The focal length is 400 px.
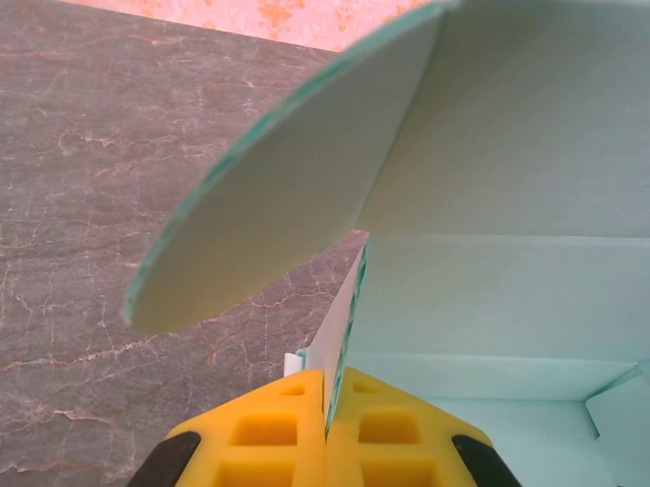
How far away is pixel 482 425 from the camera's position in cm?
17.4

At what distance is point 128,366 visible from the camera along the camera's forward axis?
0.181m

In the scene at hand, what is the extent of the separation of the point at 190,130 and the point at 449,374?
25.1 centimetres

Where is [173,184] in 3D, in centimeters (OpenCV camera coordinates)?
(-9.7, -4.0, 26.3)

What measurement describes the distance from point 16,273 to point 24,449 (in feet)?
0.303

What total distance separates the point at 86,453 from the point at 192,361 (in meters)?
0.052

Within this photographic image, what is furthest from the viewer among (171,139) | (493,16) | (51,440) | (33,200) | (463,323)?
(171,139)

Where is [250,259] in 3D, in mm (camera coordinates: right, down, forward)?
(-12, 2, 67)

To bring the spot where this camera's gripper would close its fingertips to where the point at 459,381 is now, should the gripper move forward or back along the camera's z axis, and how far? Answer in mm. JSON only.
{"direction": "forward", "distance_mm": 70}

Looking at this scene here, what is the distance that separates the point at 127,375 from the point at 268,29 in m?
0.386

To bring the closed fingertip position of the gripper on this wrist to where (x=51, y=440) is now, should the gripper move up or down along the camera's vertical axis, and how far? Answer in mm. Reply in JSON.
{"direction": "down", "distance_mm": 44}

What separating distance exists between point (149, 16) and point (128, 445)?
44.1 centimetres

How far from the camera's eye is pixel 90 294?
20.3 cm

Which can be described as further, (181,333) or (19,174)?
(19,174)

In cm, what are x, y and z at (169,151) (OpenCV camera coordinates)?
(-10.8, -6.6, 28.4)

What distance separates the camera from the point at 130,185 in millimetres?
258

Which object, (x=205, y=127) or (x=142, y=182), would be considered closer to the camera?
(x=142, y=182)

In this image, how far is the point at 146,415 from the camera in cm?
16.9

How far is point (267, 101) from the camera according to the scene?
1.127 ft

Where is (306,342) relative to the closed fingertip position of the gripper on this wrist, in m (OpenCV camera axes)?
(-0.008, 0.014, 0.107)

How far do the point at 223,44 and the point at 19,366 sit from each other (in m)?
0.348

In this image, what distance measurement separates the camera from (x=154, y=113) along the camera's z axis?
313mm

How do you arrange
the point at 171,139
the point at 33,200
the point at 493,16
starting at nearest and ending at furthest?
the point at 493,16 < the point at 33,200 < the point at 171,139

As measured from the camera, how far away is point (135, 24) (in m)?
0.410

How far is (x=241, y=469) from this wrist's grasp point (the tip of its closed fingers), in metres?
0.038

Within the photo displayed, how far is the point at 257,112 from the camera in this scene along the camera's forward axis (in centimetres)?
33.1

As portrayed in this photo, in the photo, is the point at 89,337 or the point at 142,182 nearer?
the point at 89,337
